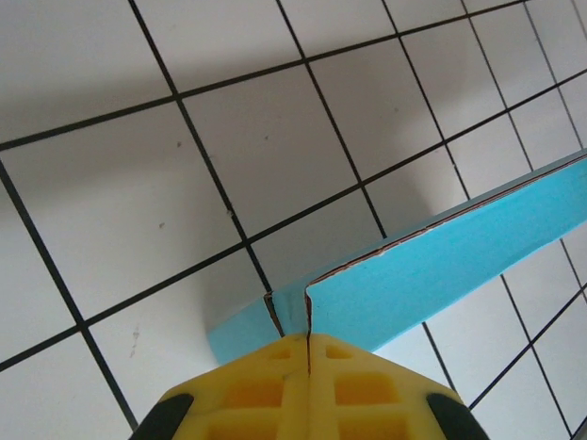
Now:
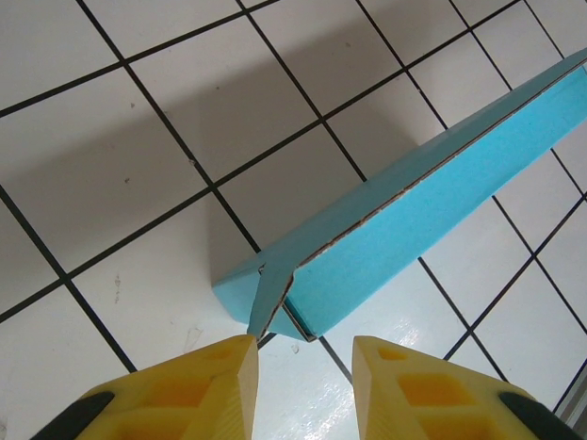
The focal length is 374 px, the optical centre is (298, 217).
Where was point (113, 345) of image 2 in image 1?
[121, 402]
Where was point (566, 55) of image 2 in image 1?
[586, 148]
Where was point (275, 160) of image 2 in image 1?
[311, 221]
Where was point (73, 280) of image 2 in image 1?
[90, 328]
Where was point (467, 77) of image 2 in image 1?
[498, 158]
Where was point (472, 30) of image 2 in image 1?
[509, 112]
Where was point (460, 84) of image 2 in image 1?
[491, 164]
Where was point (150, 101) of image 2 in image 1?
[197, 142]
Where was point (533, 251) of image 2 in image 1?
[531, 338]
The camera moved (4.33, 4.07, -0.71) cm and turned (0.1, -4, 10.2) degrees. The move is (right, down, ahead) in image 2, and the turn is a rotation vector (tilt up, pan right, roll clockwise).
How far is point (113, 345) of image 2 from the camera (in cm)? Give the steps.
In image 1: (121, 402)
Lens distortion: small
With the camera's turn undone = (121, 402) rotated by (-0.1, 4, -10.2) degrees = (186, 423)
Disparity in y = 423 − 345 = 78 px
Pixels from centre = 423 − 217 = 206 px
Depth = (focal length × move down − pixels from centre × move ahead) ÷ disparity = (374 × 4.07 − 206 × (-0.71)) ÷ 78 = (1522.18 − (-146.26)) ÷ 78 = 1668.44 ÷ 78 = 21.4 cm
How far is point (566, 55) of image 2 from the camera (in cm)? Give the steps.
In image 1: (586, 148)
Lens distortion: small
With the camera's turn undone = (586, 148) rotated by (-0.1, 4, -10.2) degrees = (612, 90)
Disparity in x = 612 − 566 = 46 px
Pixels from centre = 612 − 298 = 314 px
Depth = (focal length × move right − pixels from centre × move ahead) ÷ disparity = (374 × 4.33 − 314 × (-0.71)) ÷ 46 = (1619.42 − (-222.94)) ÷ 46 = 1842.36 ÷ 46 = 40.1 cm
